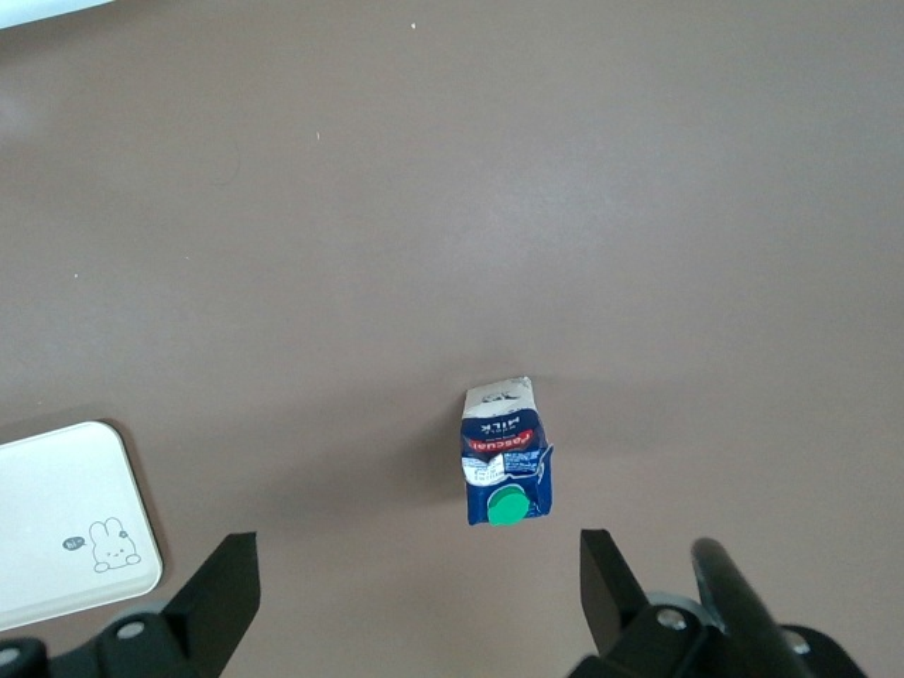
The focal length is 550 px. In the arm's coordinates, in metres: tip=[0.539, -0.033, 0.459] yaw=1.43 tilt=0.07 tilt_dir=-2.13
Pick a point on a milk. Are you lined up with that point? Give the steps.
Milk: pixel (504, 466)
Going straight down, the gripper lands at: (466, 357)
Gap right in the picture ≈ 0.035 m
Gap up in the picture ≈ -0.064 m
Picture right, in the arm's axes = (cos(yaw), sin(yaw)) = (cos(1.43), sin(1.43)) = (0.140, 0.990)
Picture up, in the arm's axes = (-sin(yaw), cos(yaw)) = (-0.990, 0.140)
Move = gap right · picture right + gap up · picture up = 0.035 · (0.140, 0.990) + (-0.064) · (-0.990, 0.140) = (0.068, 0.026) m
Target = tip + move = (0.539, -0.033) + (0.068, 0.026) = (0.607, -0.007) m
Length of the move = √(0.068² + 0.026²) = 0.073 m
Lined up (within 0.02 m)? 0.073 ≥ 0.02, so no
